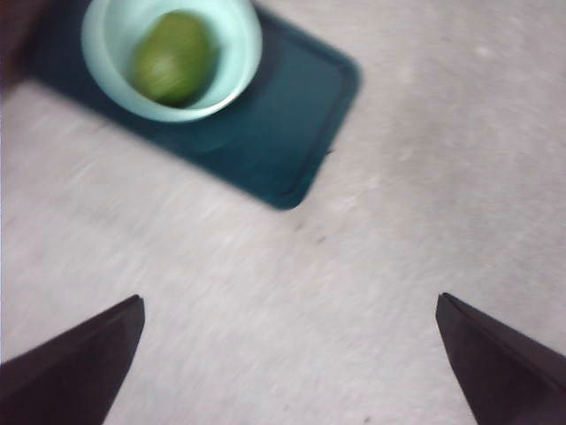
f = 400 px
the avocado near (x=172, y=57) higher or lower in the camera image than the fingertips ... higher
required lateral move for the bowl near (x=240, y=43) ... left
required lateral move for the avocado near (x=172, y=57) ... left
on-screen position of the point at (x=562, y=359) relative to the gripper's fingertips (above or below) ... below
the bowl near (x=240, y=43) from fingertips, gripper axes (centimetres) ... left by 4.1, up by 8.1, forward by 25.1
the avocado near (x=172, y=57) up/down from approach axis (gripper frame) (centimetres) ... up by 7.1
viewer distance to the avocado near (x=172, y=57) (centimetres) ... 30.9
